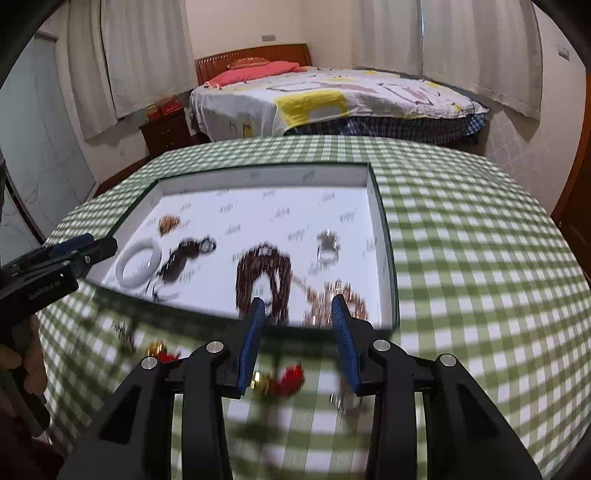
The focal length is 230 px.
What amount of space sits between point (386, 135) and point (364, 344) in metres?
0.795

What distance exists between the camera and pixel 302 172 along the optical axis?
27.9cm

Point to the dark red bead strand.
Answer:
(263, 279)

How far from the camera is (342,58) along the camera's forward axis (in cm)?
170.2

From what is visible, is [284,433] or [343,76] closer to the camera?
[284,433]

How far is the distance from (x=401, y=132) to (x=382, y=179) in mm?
594

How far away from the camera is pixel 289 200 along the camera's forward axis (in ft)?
0.890

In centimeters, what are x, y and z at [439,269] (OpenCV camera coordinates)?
(13.0, 2.1, 18.0)

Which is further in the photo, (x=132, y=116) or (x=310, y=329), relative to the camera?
(x=132, y=116)

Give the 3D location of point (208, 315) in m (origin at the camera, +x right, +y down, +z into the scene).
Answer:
(-0.059, 0.045, 0.136)

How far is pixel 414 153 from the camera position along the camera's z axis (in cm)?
38.9

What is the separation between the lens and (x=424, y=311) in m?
0.156

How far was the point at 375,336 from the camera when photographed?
84 mm

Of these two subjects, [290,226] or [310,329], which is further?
[290,226]

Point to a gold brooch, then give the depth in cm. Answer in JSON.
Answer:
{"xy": [356, 306], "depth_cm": 16.0}

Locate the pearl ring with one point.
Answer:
(328, 246)

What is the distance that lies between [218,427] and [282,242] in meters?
0.188

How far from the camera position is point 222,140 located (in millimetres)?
1087

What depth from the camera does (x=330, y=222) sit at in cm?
23.6

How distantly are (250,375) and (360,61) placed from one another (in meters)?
2.303
